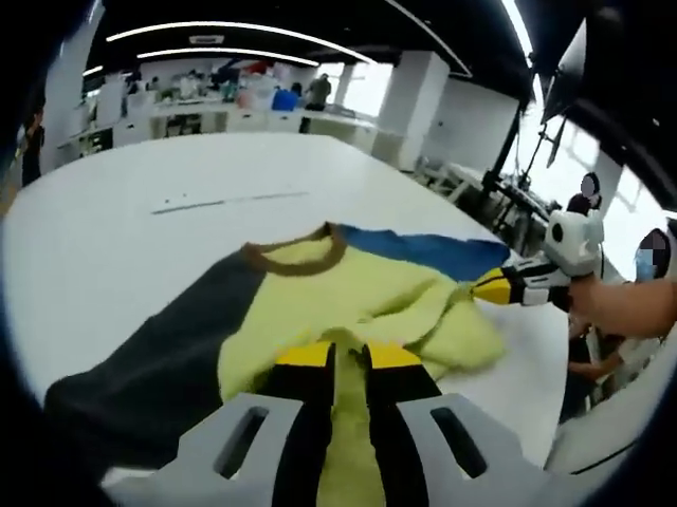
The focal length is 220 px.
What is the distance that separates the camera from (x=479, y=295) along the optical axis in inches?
9.04

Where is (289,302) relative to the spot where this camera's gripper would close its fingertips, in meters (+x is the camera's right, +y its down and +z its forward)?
(-0.053, 0.000, 0.078)

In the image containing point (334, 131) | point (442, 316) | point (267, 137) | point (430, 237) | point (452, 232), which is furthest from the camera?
point (334, 131)

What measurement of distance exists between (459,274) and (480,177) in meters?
2.148

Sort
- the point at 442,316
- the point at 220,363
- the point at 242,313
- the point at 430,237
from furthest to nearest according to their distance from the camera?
1. the point at 430,237
2. the point at 442,316
3. the point at 242,313
4. the point at 220,363

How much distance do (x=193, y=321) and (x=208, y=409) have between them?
8.1 centimetres

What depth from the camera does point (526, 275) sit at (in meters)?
0.219

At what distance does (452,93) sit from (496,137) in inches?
53.05

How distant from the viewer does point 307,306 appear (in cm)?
20.4

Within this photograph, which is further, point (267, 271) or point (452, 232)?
point (452, 232)

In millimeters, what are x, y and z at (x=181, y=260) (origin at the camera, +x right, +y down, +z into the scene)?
(-187, 13, 201)

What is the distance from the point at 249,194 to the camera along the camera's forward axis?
35.1 cm

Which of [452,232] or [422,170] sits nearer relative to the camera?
[452,232]

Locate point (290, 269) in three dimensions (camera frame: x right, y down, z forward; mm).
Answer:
(-62, 23, 235)

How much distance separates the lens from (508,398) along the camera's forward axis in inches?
6.17

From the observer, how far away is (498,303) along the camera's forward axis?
217 mm

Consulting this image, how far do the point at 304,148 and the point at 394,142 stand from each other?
11.273 ft

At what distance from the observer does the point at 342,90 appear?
470.8 cm

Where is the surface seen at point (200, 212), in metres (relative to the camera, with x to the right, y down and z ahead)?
(-0.218, -0.053, 0.276)

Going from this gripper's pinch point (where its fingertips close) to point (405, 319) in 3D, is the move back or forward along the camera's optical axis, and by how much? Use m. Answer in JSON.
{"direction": "forward", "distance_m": 0.067}

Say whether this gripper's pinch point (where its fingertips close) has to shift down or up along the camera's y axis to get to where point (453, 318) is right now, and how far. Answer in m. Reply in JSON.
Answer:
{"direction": "down", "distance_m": 0.023}

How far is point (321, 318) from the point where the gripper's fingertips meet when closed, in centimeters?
7.8

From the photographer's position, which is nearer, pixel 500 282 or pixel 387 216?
pixel 500 282

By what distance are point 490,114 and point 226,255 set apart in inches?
188.43

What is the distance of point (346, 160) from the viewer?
2.289 ft

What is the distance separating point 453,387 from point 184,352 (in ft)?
0.778

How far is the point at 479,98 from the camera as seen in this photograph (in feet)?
10.207
